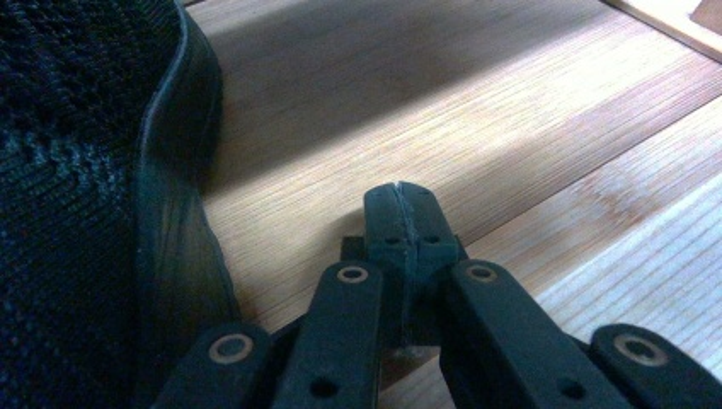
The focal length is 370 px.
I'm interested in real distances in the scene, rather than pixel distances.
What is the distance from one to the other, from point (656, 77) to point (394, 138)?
10.6 centimetres

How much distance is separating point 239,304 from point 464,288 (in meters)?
0.064

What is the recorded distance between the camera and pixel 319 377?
0.049 meters

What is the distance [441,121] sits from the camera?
0.458 ft

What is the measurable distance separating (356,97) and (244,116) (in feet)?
0.151

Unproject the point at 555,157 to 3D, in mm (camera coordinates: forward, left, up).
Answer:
(127, -67, 16)

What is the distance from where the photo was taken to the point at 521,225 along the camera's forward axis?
0.374ft

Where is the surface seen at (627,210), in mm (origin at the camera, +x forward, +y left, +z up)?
(115, -83, -2)

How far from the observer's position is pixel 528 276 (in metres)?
0.106

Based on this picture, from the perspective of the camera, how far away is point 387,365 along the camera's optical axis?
0.273ft

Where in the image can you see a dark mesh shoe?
[77,196]

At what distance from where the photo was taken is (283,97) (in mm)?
153

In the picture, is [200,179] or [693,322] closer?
[693,322]

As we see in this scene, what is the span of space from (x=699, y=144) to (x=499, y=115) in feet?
0.216

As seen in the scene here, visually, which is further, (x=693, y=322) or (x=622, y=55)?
(x=622, y=55)

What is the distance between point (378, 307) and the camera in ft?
0.204

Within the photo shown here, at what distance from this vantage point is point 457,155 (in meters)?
0.130
